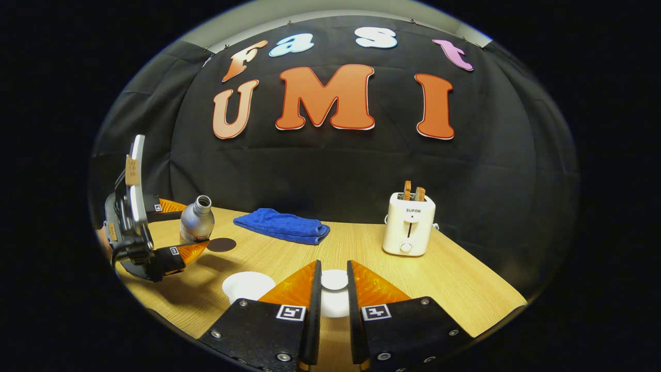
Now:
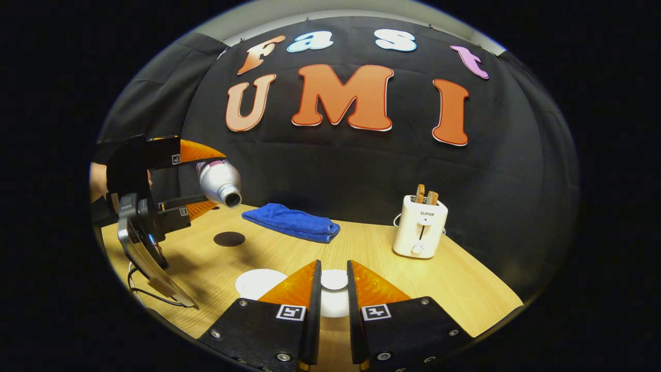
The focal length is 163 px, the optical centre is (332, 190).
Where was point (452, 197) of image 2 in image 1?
[442, 192]
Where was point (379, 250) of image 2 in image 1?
[369, 250]
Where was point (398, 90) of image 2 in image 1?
[380, 88]
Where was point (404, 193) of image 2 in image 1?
[391, 191]
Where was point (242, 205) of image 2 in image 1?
[233, 211]
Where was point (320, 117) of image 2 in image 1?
[303, 120]
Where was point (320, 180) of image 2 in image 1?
[307, 182]
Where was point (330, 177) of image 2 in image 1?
[316, 179]
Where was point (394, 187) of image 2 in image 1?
[381, 185]
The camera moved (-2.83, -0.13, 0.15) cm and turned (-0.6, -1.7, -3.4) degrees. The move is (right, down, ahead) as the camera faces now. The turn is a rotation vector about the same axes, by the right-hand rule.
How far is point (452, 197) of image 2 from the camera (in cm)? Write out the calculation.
In image 1: (442, 192)
Lens distortion: too large to triangulate
Depth by eye ≈ 46.4 cm
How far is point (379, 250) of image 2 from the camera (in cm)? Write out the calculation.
In image 1: (369, 250)
Lens distortion: too large to triangulate
Depth by eye ≈ 41.6 cm
